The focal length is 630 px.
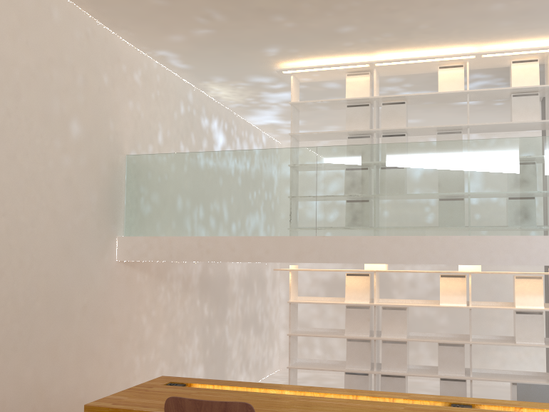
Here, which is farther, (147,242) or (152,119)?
(152,119)

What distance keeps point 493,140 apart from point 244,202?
2.11 meters

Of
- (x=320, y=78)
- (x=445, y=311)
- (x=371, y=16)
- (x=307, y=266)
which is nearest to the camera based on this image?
(x=371, y=16)

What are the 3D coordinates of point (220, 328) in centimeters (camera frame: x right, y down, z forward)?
(-70, 158, 815)

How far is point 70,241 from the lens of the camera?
5.06 meters

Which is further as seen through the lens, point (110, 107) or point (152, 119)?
point (152, 119)

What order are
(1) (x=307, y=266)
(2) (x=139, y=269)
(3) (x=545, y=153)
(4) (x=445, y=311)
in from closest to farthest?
1. (3) (x=545, y=153)
2. (2) (x=139, y=269)
3. (4) (x=445, y=311)
4. (1) (x=307, y=266)

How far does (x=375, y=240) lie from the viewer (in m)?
5.07

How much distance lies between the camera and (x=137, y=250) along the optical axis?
5673mm

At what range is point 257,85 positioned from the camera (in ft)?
24.4

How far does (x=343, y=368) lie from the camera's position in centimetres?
629

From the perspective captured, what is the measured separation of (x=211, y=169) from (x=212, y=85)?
6.91 ft

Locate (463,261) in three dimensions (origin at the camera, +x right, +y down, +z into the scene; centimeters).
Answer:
(145, 43, 487)

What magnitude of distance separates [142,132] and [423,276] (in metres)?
5.66

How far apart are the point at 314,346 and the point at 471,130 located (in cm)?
540

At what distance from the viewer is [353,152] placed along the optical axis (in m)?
5.30

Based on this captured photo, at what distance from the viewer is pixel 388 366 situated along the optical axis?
619 centimetres

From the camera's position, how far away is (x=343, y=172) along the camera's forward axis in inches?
209

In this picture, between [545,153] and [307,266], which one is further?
[307,266]

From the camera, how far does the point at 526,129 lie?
621 centimetres

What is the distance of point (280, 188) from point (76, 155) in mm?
1717

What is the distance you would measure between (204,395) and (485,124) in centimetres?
418

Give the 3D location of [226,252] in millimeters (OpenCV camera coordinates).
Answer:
(-414, 402, 5426)
